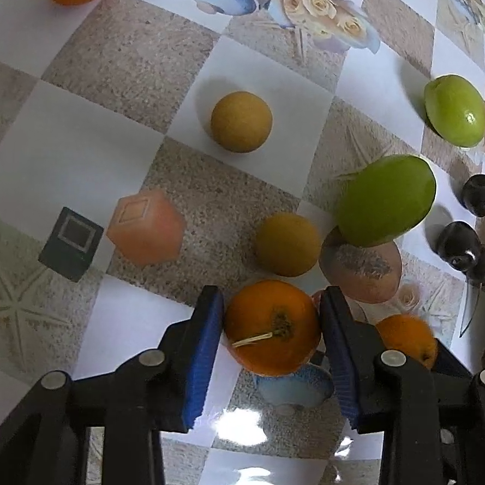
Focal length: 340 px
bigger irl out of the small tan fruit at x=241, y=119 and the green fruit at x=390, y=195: the green fruit
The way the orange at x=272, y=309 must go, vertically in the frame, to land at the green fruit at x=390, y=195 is up.
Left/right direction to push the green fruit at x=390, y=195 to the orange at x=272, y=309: left.
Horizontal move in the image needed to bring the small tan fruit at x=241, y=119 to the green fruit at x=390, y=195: right.
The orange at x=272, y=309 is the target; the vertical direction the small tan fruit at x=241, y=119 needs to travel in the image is down.
